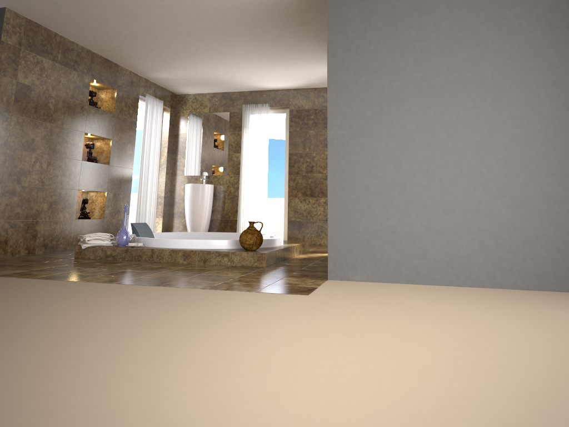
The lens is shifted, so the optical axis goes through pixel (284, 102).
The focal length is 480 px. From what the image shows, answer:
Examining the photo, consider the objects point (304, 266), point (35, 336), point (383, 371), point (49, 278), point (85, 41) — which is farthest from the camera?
point (85, 41)

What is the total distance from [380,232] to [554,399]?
2245 millimetres

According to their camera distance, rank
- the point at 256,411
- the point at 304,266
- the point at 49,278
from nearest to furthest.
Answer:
the point at 256,411 → the point at 49,278 → the point at 304,266

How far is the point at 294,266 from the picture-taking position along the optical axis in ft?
14.5

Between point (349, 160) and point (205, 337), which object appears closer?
point (205, 337)

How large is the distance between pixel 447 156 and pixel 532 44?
1055 mm

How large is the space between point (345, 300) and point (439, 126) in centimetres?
153

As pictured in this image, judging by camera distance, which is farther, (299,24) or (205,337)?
(299,24)

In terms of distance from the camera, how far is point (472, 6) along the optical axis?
3.75 metres

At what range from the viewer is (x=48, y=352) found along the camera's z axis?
1661mm

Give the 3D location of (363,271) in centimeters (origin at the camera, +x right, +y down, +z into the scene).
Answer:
(58, 123, 352)

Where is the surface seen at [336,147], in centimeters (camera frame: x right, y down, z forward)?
(41, 35, 377)

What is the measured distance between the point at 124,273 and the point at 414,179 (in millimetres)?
2352

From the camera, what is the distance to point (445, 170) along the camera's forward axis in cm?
354

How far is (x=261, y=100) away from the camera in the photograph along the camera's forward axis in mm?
8132

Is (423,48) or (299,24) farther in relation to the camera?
(299,24)

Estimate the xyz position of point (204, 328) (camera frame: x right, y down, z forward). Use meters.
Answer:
(-0.34, 0.96, 2.03)

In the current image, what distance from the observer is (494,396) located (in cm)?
133

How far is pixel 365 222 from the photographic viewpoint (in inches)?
142

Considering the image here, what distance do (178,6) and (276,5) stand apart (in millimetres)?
1003

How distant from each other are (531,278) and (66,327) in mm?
2874

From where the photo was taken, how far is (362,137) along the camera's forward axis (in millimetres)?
3743

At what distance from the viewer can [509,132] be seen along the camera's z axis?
11.4ft
